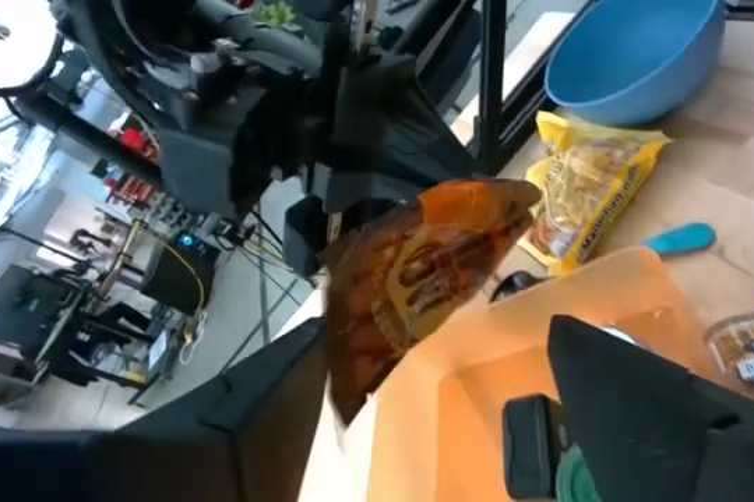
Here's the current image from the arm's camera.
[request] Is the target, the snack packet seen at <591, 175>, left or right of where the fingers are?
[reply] Hmm, right.
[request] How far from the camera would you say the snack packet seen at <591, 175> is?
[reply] That's 14.8 inches.
